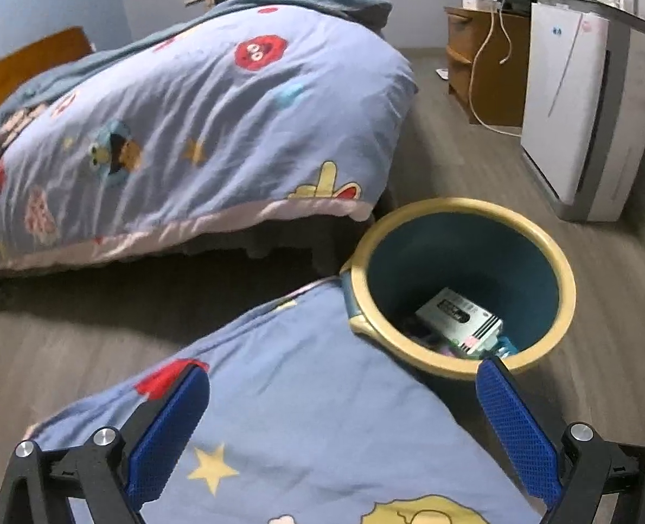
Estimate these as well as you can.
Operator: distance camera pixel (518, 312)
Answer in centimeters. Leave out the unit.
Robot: 42.7
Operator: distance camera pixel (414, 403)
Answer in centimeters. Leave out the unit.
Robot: 27.6
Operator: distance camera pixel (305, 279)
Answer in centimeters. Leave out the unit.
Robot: 73.2
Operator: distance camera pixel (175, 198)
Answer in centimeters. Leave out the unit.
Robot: 48.5
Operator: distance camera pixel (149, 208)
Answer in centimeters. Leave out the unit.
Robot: 51.3
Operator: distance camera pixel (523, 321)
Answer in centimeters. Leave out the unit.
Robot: 41.1
